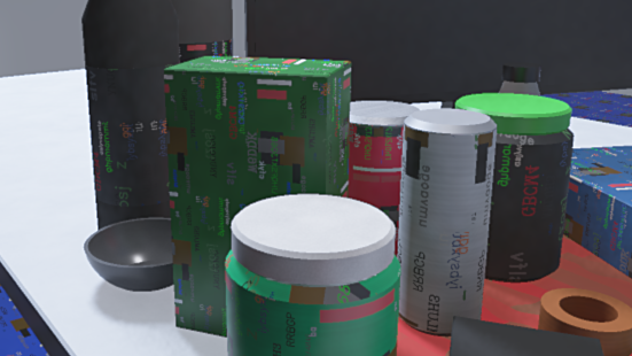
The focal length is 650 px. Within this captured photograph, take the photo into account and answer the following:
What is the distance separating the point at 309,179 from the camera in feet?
1.185

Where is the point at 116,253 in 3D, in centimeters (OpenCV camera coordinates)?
(-15.3, 5.8, 49.2)

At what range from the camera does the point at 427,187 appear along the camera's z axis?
392 millimetres

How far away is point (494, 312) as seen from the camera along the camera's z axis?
45.2 centimetres

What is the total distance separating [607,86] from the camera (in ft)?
2.718

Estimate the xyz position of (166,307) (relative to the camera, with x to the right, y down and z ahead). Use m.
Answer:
(-0.102, 0.088, 0.442)

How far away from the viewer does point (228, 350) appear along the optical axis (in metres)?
0.303

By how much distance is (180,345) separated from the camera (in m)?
0.400

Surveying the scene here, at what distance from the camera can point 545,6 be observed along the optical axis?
2.511 ft

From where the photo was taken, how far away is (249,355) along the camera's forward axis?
0.284 metres

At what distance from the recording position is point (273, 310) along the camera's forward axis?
270mm

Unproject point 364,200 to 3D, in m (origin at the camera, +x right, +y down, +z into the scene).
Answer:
(0.033, 0.015, 0.466)
